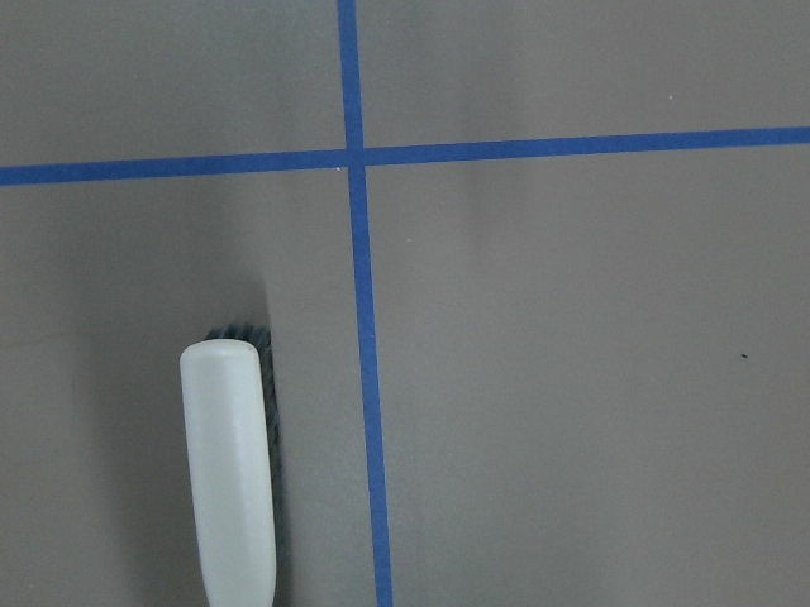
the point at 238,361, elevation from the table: 5.5 cm
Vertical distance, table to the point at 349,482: 0.0 cm
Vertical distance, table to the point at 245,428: 5.5 cm
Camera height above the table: 33.8 cm
